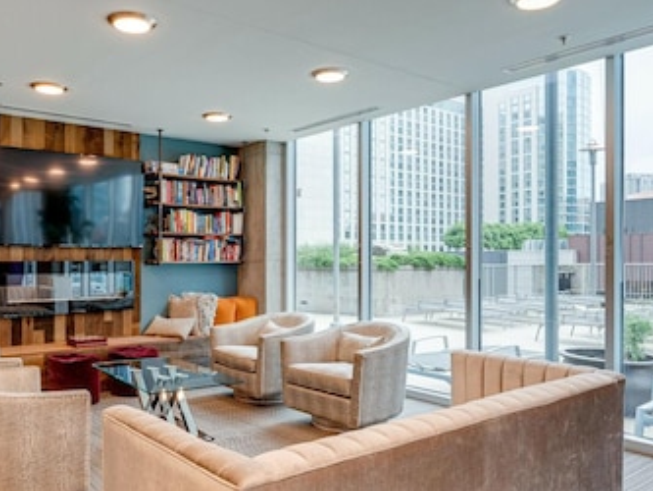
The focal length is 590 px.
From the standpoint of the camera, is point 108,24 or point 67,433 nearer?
point 67,433

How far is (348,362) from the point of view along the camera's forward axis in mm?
4811

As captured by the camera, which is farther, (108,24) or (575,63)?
(575,63)

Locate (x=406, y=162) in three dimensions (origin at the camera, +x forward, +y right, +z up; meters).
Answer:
(5.89, 0.76, 0.81)

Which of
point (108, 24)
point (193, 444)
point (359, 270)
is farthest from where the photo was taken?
point (359, 270)

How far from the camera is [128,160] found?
19.8ft

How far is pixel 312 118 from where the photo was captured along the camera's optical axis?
5791mm

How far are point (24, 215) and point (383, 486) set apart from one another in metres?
4.79

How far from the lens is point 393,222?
19.6 feet

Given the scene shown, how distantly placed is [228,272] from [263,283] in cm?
59

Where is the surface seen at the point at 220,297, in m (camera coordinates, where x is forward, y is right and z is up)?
(6.87, -1.27, -0.62)

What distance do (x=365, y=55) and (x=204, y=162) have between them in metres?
3.03

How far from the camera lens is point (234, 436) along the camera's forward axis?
13.3 feet

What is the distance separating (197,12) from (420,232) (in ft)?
10.4

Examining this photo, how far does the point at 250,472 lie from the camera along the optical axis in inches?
56.8

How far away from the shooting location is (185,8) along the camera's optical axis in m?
3.19

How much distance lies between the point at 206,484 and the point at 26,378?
7.06ft

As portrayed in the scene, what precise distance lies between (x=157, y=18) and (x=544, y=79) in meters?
3.02

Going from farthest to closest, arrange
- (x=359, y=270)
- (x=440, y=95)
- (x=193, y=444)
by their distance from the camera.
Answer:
(x=359, y=270)
(x=440, y=95)
(x=193, y=444)

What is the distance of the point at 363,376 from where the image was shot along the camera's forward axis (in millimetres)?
4054

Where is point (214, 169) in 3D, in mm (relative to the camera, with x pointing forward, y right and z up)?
(6662, -1295, 862)

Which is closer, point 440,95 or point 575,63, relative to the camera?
point 575,63

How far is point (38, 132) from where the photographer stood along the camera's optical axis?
551 centimetres
